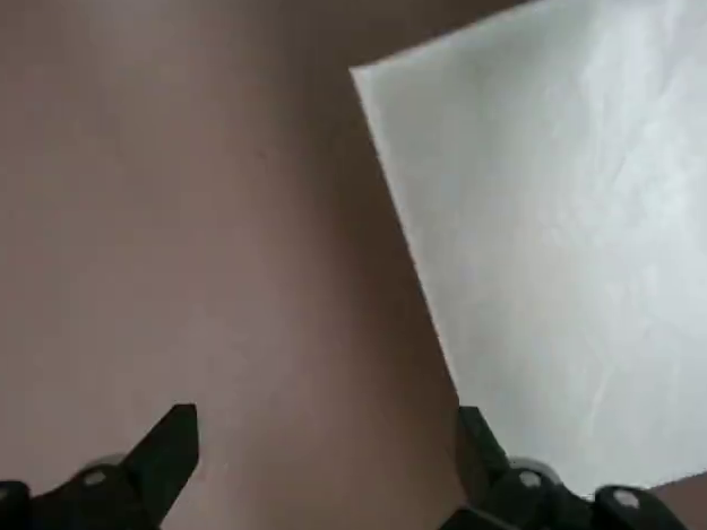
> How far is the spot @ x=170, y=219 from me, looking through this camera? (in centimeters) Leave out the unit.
40.7
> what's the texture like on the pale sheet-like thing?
mostly plain, with faint creases
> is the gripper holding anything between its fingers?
no, the fingers are apart with nothing held between them.
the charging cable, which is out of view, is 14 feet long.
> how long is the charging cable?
14 feet
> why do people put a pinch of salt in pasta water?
it seasons the pasta as it cooks so it doesn't taste bland.
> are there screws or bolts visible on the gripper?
yes, there are
